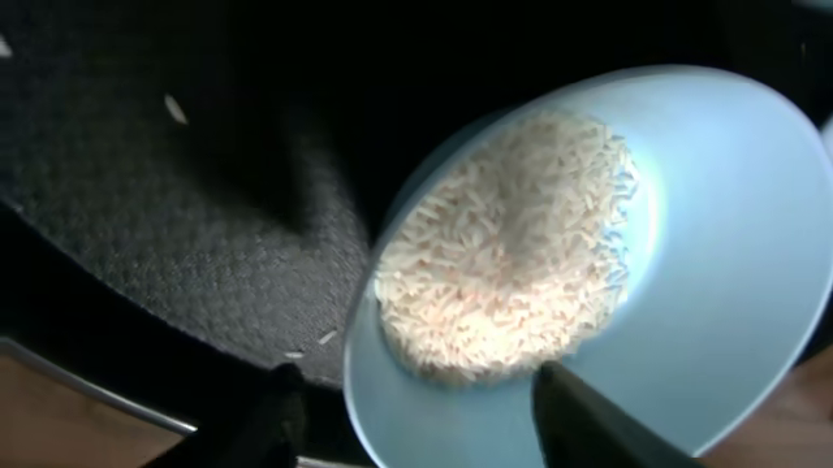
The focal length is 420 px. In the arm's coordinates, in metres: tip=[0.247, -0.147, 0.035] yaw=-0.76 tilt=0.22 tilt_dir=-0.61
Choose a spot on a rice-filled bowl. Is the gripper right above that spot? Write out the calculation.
Rice-filled bowl: at (729, 234)
Where the gripper would land: (394, 311)
Error right in the picture ≈ 0.093 m
Error up in the picture ≈ 0.023 m
Picture right, in the arm's axes = (cos(yaw), sin(yaw)) = (cos(-0.76), sin(-0.76)) = (0.725, -0.689)
Picture up, in the arm's axes = (-sin(yaw), cos(yaw)) = (0.689, 0.725)
Move = error right × picture right + error up × picture up = 0.093 × (0.725, -0.689) + 0.023 × (0.689, 0.725) = (0.083, -0.047) m
New position = tip + move = (0.247, -0.147) + (0.083, -0.047) = (0.330, -0.194) m
Length of the move = √(0.083² + (-0.047)²) = 0.095 m
Lined up (within 0.02 m)? 0.095 ≥ 0.02, so no
